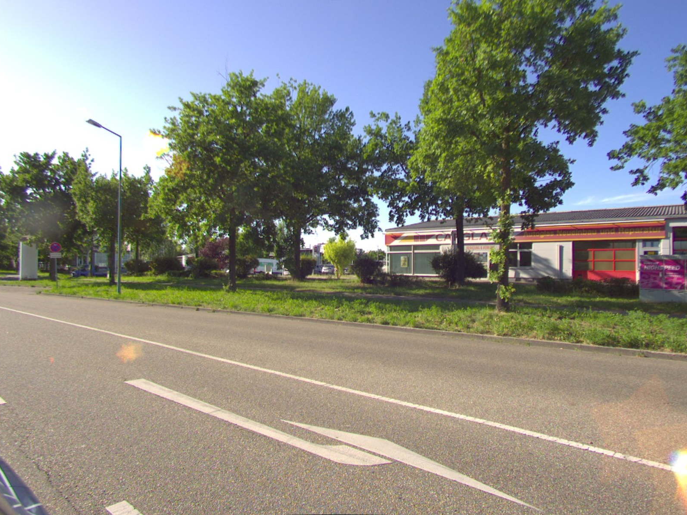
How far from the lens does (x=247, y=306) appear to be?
15.7m

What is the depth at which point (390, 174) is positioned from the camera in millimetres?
22649

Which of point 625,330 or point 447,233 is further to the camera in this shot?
point 447,233

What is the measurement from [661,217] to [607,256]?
359 centimetres

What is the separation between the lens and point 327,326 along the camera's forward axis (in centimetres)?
1222

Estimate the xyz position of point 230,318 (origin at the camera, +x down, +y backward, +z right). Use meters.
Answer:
(1.95, -14.12, -3.74)

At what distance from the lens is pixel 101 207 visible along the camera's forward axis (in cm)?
2612

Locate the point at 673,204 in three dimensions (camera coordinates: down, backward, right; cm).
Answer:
(-376, -3135, 2391)

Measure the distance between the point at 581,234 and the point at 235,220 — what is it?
2260 cm

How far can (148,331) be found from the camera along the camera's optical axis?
34.2ft

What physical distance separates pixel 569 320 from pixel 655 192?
350 inches

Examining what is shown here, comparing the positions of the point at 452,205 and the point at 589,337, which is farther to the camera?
the point at 452,205

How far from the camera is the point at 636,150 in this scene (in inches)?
664

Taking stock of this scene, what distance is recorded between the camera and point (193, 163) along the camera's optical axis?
55.2 ft

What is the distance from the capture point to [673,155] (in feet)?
52.2

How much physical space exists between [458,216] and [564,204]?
4.73 metres

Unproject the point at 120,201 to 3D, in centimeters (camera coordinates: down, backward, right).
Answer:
(-336, -2629, -1379)

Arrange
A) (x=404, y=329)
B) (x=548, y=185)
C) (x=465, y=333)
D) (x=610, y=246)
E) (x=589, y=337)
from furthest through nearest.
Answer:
(x=610, y=246) > (x=548, y=185) > (x=404, y=329) > (x=465, y=333) > (x=589, y=337)

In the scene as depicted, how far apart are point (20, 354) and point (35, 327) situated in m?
4.33

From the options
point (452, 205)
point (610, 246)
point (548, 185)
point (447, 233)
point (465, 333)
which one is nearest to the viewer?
point (465, 333)

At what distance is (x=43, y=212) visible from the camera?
34240 mm

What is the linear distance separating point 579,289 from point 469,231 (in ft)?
47.8

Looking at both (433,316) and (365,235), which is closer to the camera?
(433,316)
